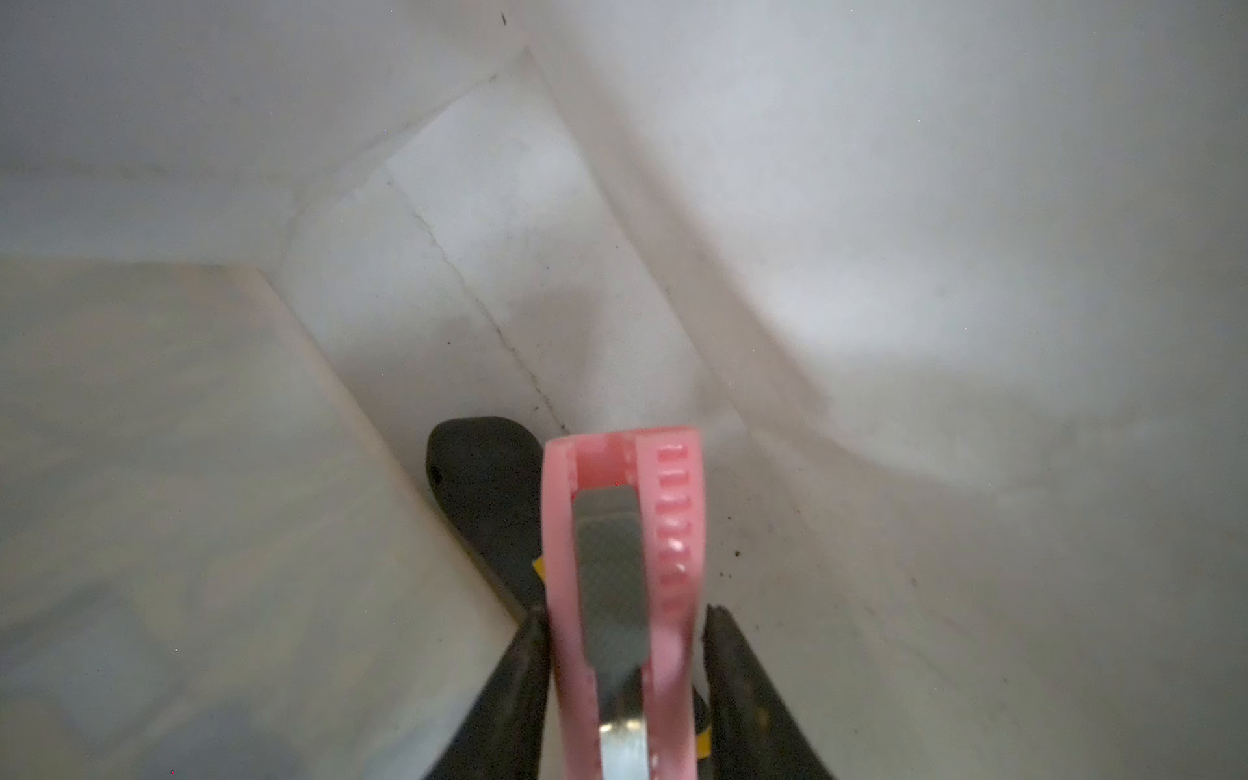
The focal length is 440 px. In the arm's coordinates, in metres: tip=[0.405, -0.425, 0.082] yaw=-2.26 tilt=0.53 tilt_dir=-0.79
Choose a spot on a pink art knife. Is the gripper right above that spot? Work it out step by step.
Pink art knife: at (675, 498)
Going straight down, the gripper lands at: (621, 629)
Gap right in the image ≈ 0.010 m
Gap up in the image ≈ 0.027 m
Image right, in the arm's axes = (cos(yaw), sin(yaw)) = (cos(-2.26), sin(-2.26)) = (-0.636, -0.772)
Image up, in the arm's axes = (-sin(yaw), cos(yaw)) = (0.772, -0.636)
Move = gap right · image right + gap up · image up = 0.010 · (-0.636, -0.772) + 0.027 · (0.772, -0.636) = (0.014, -0.025) m
Target = tip + move = (0.405, -0.425) + (0.014, -0.025) = (0.419, -0.450) m
Length of the move = √(0.014² + (-0.025)²) = 0.029 m
Lined up (within 0.02 m)? 0.029 ≥ 0.02, so no
